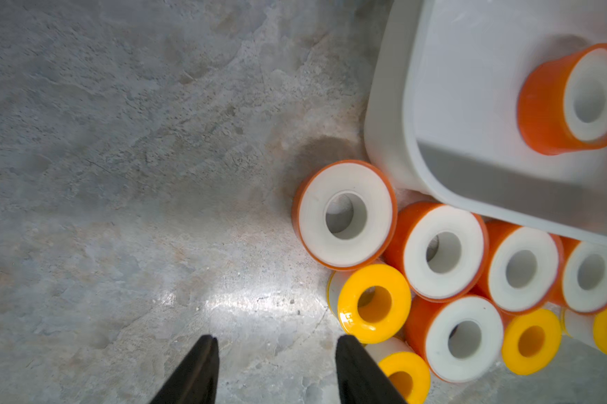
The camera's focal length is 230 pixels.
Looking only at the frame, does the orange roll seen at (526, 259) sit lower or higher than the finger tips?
The orange roll seen at (526, 259) is higher in the frame.

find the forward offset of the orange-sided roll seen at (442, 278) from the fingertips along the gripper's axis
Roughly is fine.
Roughly 3 inches.

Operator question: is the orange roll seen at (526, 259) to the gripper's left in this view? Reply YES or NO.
NO

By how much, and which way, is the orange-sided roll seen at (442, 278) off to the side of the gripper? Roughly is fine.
5 inches to the right, roughly.

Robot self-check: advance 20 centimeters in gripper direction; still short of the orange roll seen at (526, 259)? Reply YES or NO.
NO

